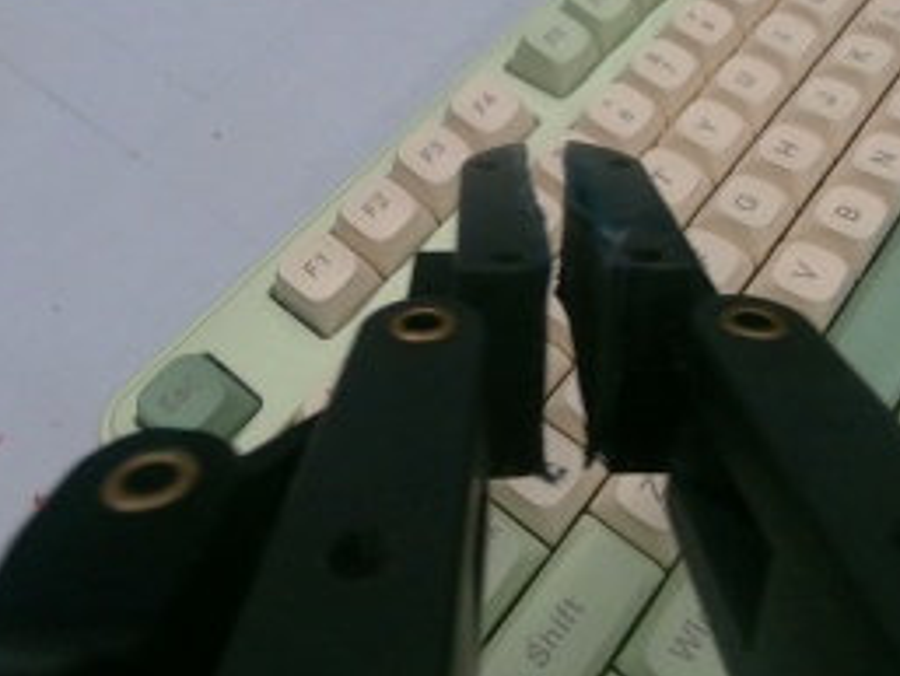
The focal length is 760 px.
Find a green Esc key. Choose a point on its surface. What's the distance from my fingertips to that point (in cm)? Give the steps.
Where the fingertips would meet: pixel (538, 227), depth: about 10.8 cm
Green Esc key: pixel (183, 397), depth: about 15.0 cm
Ahead = object depth - fingertip depth = 15.0 - 10.8 = 4.2 cm
Right of the fingertips: about -6.8 cm
Down from the fingertips: about 3.2 cm
Straight-line distance = sqrt(ahead^2 + right^2 + down^2) = sqrt(4.2^2 + (-6.8)^2 + 3.2^2) = 8.6 cm
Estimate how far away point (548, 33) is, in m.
0.196
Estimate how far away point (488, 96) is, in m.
0.187
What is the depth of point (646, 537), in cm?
13.4
